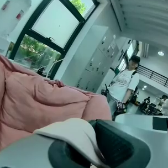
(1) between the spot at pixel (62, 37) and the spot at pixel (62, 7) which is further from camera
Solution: The spot at pixel (62, 37)
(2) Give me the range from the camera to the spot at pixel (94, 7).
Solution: 5.3 feet
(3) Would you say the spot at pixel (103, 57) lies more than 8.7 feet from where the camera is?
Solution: No
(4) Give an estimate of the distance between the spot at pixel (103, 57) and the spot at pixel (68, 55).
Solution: 2.5 feet
